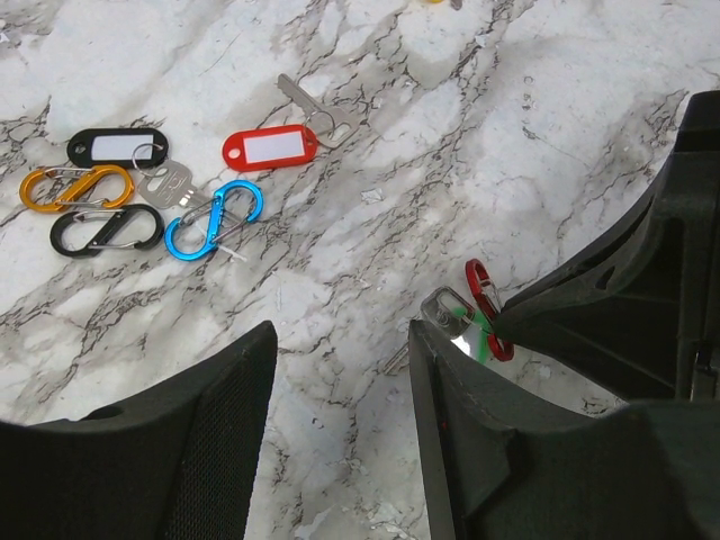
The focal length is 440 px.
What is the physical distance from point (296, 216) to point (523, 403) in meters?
0.167

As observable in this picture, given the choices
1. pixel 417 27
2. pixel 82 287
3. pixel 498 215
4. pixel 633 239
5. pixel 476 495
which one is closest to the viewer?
pixel 476 495

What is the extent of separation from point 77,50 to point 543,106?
0.851 feet

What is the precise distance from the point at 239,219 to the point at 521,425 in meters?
0.183

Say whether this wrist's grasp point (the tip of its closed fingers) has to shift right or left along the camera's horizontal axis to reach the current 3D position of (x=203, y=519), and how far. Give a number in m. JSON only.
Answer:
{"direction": "left", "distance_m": 0.022}

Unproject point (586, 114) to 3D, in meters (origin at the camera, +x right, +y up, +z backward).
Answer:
(0.130, 0.095, -0.256)

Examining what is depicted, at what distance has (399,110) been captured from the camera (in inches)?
9.58

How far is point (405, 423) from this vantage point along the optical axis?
0.667ft

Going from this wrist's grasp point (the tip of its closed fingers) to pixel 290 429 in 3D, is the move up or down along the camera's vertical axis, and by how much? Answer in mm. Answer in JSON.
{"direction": "down", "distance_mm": 50}

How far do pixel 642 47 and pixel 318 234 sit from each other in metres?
0.237

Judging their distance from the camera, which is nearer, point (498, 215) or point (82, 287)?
point (82, 287)

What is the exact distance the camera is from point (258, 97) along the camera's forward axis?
23.7 centimetres

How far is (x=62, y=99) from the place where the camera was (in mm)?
225

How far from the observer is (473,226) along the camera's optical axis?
0.231 m

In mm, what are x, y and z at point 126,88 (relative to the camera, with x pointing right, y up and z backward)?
(-125, 99, -231)

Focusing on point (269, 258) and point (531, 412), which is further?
point (269, 258)

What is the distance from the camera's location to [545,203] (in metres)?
0.239

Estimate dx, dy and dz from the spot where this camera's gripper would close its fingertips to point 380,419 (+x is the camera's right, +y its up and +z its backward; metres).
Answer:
(0.015, -0.047, -0.054)

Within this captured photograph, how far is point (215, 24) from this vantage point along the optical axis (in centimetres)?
24.5

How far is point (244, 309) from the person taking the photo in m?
0.209

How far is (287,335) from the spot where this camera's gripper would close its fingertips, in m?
0.066

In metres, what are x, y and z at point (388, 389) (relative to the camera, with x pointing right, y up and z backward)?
(0.011, -0.053, -0.206)

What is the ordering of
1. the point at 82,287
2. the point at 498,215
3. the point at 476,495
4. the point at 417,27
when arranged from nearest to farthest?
1. the point at 476,495
2. the point at 82,287
3. the point at 498,215
4. the point at 417,27

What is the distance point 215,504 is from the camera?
0.275 feet

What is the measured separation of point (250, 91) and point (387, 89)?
0.247 feet

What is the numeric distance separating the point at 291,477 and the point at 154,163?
0.163m

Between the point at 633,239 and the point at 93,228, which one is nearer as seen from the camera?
the point at 633,239
